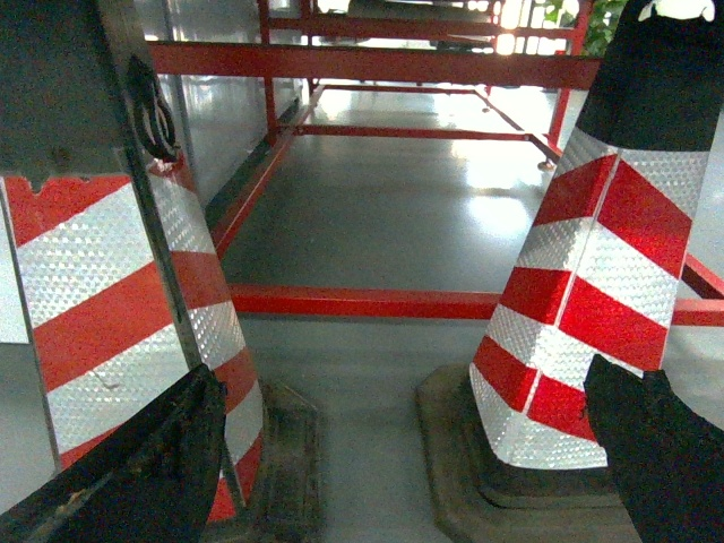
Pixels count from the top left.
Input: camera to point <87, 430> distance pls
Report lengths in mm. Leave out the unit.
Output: 438
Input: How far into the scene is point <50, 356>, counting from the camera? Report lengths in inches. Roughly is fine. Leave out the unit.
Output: 16
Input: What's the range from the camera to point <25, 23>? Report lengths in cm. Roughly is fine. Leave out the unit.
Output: 31
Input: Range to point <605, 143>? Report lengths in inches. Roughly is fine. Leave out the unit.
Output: 18
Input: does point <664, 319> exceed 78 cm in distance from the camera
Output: no
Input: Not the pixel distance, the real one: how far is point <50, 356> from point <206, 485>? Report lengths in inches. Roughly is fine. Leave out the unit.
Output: 16
